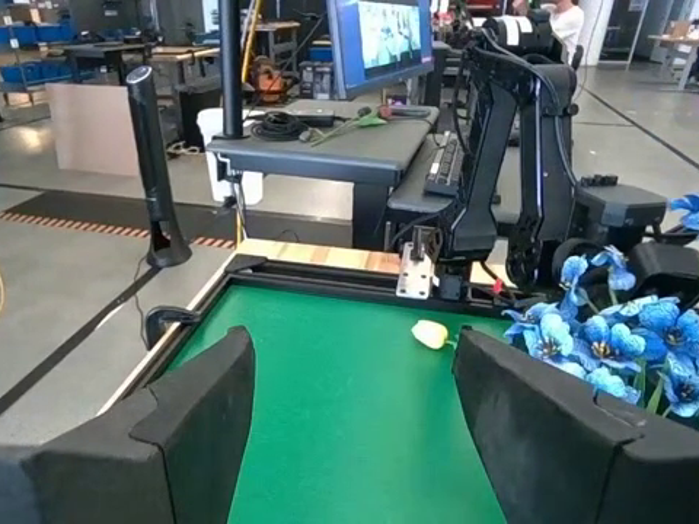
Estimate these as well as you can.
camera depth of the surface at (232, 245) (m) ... 2.79
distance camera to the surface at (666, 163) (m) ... 4.23
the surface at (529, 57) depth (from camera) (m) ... 0.53
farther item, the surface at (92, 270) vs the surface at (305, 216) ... surface at (305, 216)
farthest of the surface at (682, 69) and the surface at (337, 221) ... surface at (682, 69)
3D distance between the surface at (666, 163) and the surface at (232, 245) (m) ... 3.77
